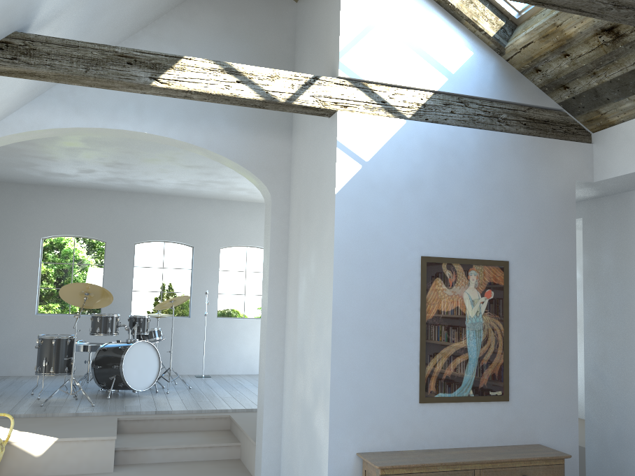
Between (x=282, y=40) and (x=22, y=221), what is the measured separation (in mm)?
6000

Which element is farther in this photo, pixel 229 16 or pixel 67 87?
pixel 229 16

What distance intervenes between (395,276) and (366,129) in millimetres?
1074

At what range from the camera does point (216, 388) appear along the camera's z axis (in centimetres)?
860

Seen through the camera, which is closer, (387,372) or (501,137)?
(387,372)

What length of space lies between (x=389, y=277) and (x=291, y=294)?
3.93ft

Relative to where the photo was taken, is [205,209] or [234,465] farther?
[205,209]

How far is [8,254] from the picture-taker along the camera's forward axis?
9.55 m

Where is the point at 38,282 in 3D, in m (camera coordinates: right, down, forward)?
(-4.32, 0.68, 9.65)

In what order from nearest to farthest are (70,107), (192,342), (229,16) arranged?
(70,107), (229,16), (192,342)

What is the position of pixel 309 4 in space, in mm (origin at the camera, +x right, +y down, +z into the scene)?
(-68, -2004, 5335)

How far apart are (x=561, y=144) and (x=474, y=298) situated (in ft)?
4.88

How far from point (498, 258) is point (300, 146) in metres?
1.91

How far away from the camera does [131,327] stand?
813 centimetres

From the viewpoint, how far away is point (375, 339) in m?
4.33

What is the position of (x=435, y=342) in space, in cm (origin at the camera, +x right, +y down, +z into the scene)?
(85, 76, 446)

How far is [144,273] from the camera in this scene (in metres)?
10.2

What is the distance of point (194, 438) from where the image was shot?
633 cm

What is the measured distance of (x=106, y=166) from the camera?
8203 mm

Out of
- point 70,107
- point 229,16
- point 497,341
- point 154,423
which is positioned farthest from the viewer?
point 154,423

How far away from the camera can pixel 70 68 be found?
12.8 ft

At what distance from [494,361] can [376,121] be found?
198cm

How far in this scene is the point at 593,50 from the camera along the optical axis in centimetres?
429
